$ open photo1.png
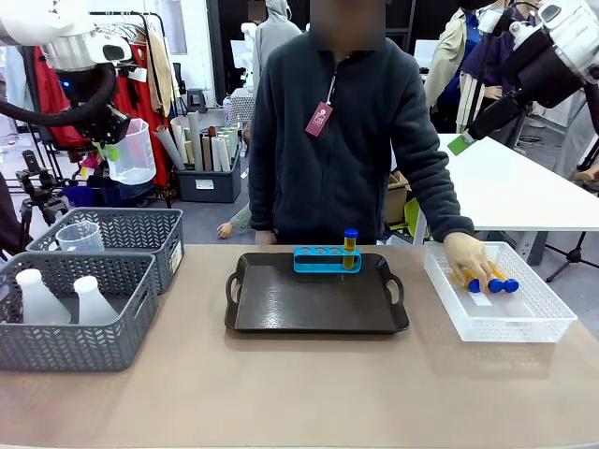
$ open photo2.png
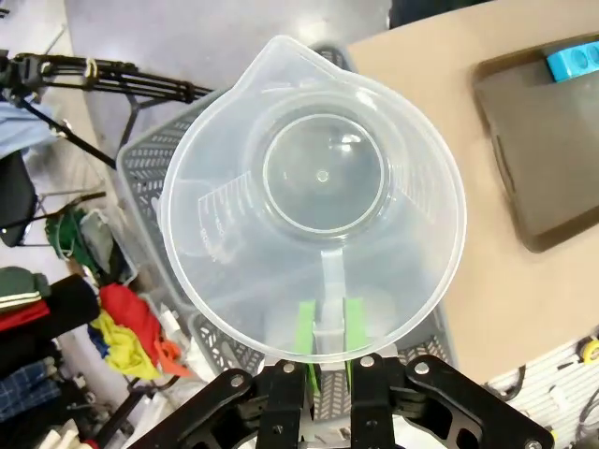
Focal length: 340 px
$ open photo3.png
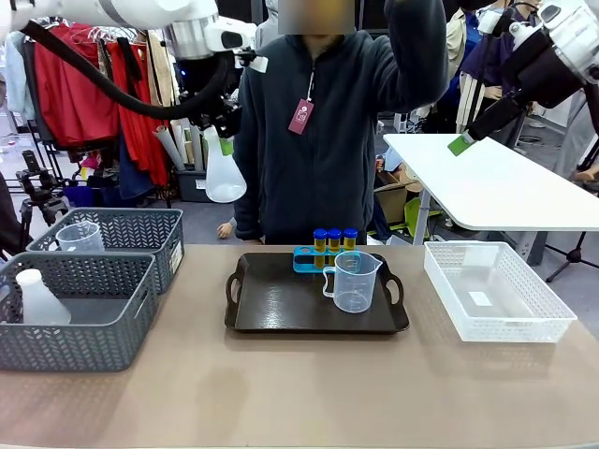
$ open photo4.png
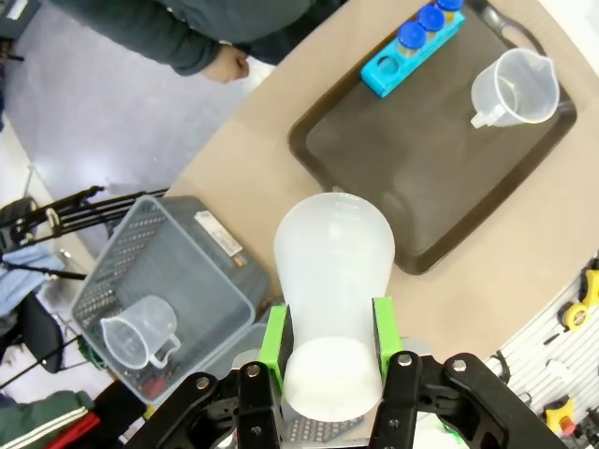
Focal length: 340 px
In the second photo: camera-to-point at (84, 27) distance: 1.36 m
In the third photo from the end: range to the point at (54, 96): 1.46 m
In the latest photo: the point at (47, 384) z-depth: 1.98 m
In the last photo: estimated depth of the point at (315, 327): 0.13 m
